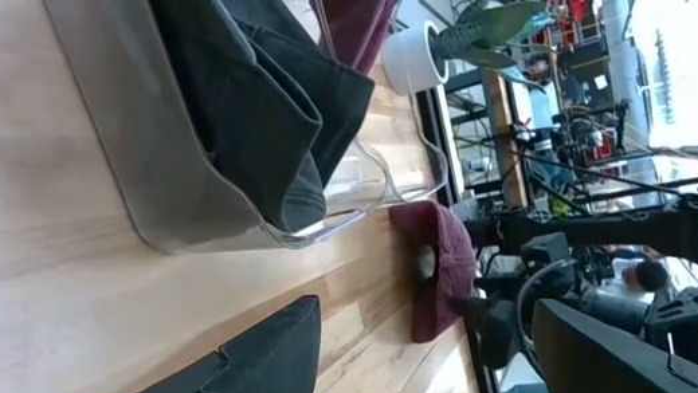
Prompt: With respect to the gripper, is the cloth seen at (278,101) located on the left or on the right? Answer in a sentence.
Response: Compared with the jaws, the cloth seen at (278,101) is off to the left.

Prompt: How far ahead of your fingertips is the cloth seen at (278,101), counting only the way the gripper faces? Answer in a sentence.
Response: Looking down the gripper's axis, the fingertips are behind the cloth seen at (278,101) by 4.8 inches.

